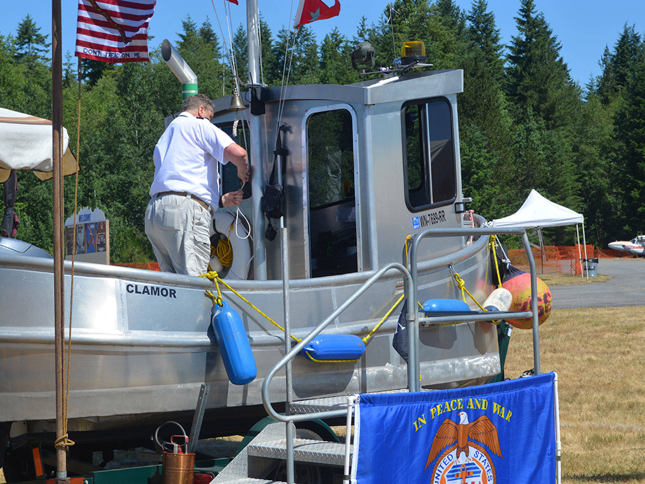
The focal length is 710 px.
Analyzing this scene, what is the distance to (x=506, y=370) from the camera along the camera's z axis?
34.6ft

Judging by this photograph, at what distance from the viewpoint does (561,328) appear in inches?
559

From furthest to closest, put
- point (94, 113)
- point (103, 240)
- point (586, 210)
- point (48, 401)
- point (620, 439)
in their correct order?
point (586, 210)
point (94, 113)
point (103, 240)
point (620, 439)
point (48, 401)

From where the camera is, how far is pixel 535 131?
59.6m

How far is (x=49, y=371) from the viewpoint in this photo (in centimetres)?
376

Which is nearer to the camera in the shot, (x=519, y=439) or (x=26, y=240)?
(x=519, y=439)

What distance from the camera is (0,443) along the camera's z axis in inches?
165

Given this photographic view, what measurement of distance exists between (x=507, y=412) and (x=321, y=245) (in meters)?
2.07

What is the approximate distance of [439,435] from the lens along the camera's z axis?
12.8 ft

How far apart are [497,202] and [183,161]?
4888 cm

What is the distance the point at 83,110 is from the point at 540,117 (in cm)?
4063

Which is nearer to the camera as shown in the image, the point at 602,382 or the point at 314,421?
the point at 314,421

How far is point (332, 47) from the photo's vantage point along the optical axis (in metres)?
67.8

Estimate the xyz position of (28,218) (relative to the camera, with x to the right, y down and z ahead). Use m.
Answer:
(-12.61, -0.99, 30.09)

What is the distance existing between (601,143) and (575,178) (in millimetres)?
4780

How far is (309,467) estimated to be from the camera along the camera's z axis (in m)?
4.43

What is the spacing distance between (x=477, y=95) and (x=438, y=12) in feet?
75.5

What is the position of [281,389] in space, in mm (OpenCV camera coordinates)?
(-268, 952, 4566)

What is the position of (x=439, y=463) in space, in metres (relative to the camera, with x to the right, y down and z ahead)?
(0.64, 1.22, 3.90)

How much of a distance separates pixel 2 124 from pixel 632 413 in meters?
6.75

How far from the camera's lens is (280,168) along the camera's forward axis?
17.8 ft

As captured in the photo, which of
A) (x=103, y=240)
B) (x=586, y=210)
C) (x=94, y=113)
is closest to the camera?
(x=103, y=240)

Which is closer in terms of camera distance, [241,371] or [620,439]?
[241,371]
